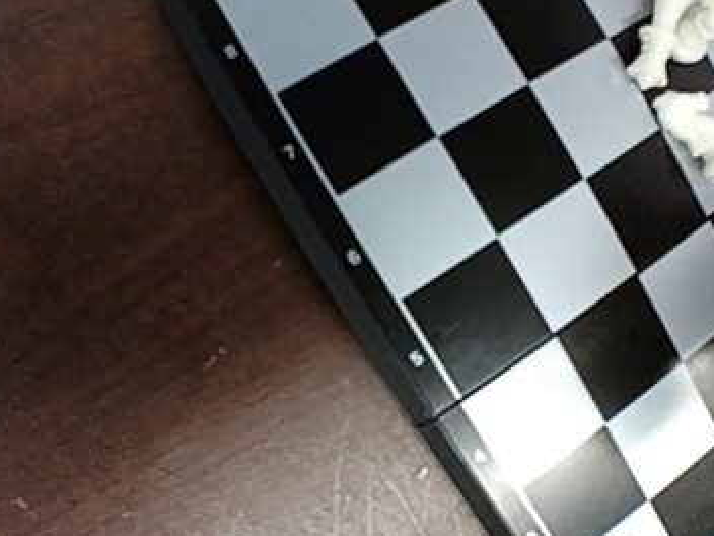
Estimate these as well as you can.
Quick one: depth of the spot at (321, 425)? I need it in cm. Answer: I'd say 19 centimeters.
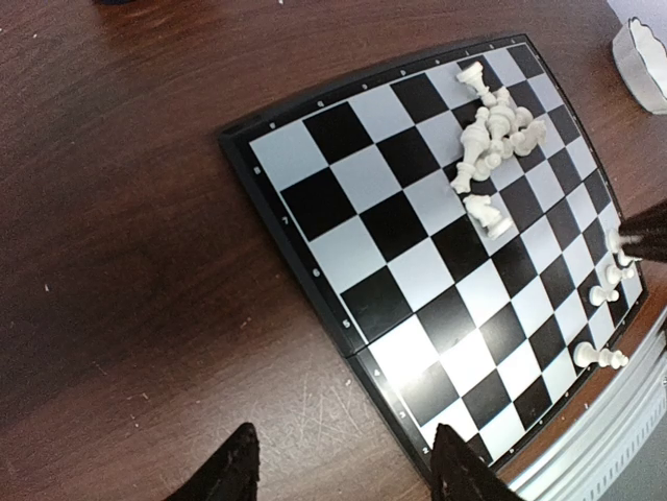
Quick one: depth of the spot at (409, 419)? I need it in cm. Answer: I'd say 19 centimeters.
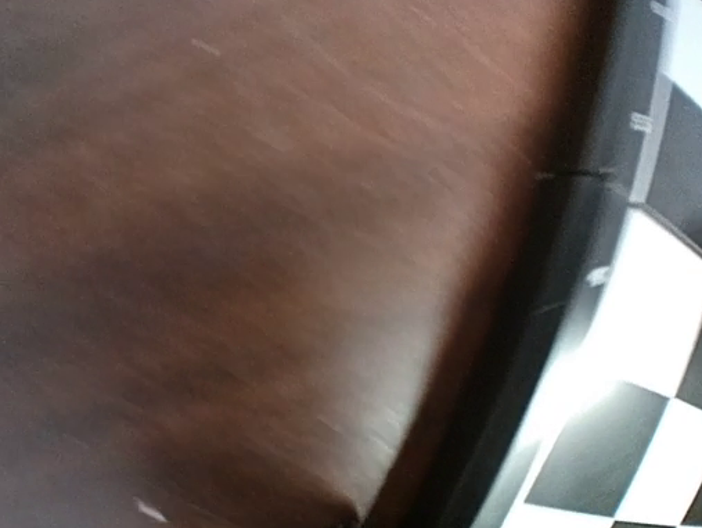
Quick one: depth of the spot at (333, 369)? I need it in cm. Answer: I'd say 9 centimeters.
